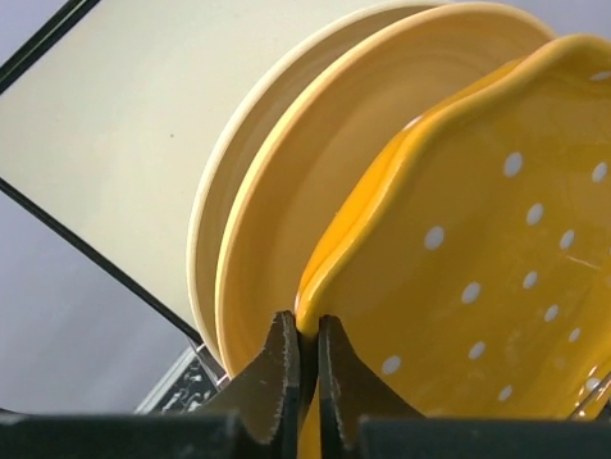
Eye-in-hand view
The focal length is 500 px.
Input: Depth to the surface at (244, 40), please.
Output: 23.2 centimeters.
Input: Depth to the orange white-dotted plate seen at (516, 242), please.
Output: 17.6 centimeters.
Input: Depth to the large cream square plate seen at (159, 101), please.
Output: 22.7 centimeters.
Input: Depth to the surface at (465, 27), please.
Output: 17.5 centimeters.
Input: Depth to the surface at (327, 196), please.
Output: 17.4 centimeters.
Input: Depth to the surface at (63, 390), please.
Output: 82.5 centimeters.
